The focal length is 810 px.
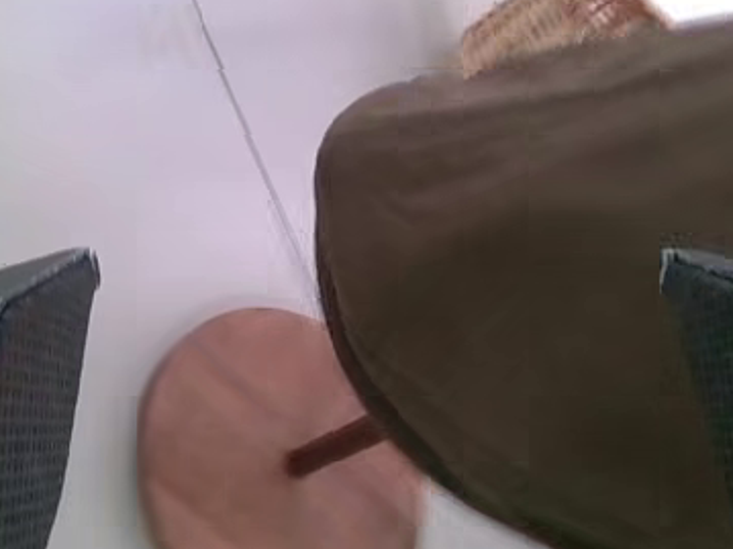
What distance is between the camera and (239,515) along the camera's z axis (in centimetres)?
32.6

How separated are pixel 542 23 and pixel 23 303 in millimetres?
557

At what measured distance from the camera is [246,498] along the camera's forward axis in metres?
0.33

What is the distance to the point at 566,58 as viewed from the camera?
19.2 cm

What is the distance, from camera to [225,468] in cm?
33.1

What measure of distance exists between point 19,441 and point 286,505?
283 mm

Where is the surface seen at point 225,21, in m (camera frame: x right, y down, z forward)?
(-0.085, -0.153, 0.473)

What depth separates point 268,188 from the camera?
437mm

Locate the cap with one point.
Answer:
[595, 292]

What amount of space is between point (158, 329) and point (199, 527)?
0.288ft

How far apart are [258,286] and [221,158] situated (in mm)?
74

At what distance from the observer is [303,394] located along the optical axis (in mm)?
376

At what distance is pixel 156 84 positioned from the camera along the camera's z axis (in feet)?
1.35

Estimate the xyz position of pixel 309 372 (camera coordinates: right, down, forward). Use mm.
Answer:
(-28, 46, 385)

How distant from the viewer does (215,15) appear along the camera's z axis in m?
0.47
